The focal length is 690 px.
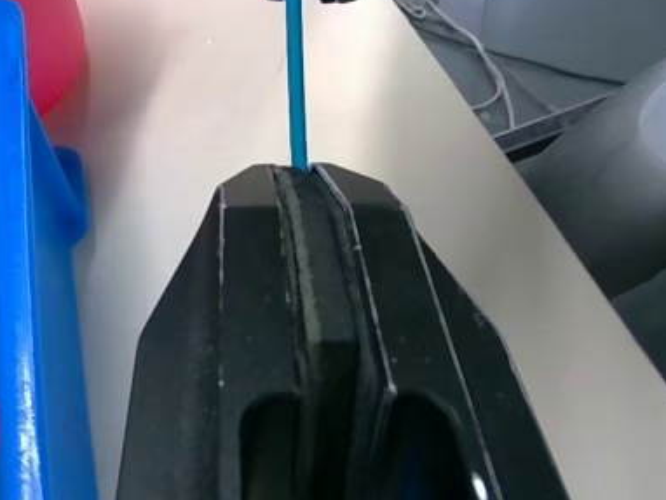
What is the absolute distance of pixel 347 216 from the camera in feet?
0.235

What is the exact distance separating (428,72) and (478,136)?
1.76 inches

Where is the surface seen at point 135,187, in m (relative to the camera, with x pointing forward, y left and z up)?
(0.271, 0.080, 0.025)

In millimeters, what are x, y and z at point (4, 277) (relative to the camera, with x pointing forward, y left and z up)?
(165, 83, -7)

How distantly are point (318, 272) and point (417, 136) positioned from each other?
0.249 metres

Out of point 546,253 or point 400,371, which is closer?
point 400,371

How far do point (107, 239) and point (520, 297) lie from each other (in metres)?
0.155

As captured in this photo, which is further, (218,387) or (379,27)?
(379,27)

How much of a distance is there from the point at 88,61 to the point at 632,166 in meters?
0.284

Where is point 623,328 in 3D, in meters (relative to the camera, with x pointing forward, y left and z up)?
(0.255, -0.101, -0.027)

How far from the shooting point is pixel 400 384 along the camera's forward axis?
5.8cm

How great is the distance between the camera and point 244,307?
0.201 ft

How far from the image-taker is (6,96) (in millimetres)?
195

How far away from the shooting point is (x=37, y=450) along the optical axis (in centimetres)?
14.5

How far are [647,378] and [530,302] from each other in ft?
0.147

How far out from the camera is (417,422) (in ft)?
0.196

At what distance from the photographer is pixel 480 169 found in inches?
11.68

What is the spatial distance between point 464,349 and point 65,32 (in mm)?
268

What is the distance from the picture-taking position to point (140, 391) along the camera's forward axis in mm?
58

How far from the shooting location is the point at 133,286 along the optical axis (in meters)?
0.240
